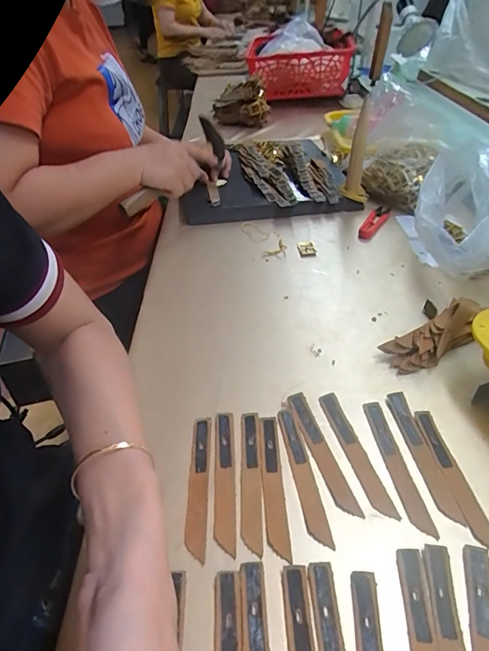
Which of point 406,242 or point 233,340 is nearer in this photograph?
point 233,340

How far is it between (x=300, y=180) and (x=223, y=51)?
4.802 feet

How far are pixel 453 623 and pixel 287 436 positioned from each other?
6.87 inches

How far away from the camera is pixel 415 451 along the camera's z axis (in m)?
0.37

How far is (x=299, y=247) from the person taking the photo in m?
0.62

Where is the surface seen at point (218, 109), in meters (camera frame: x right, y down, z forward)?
(-0.067, -0.552, 1.057)

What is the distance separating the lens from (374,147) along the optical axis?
0.79m

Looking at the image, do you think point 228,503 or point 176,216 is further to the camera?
point 176,216

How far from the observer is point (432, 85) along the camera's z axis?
42.94 inches

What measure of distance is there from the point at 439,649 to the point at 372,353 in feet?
0.86

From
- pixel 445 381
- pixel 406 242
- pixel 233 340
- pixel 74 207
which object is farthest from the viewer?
pixel 406 242

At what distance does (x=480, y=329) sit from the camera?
0.39m

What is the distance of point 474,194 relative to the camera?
0.53m

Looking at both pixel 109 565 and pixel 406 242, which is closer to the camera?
pixel 109 565

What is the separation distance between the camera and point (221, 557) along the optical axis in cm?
30.5

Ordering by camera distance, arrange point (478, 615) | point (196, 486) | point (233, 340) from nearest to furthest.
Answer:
point (478, 615), point (196, 486), point (233, 340)

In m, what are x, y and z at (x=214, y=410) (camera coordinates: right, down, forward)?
(-0.029, 0.082, 0.401)

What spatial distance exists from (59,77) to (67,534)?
1.695ft

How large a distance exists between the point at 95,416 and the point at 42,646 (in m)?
0.17

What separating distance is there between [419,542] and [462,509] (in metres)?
0.05

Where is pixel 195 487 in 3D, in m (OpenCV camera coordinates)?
(-0.041, 0.136, 0.347)

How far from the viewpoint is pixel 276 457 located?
0.36m

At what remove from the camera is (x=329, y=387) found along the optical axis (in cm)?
42.1
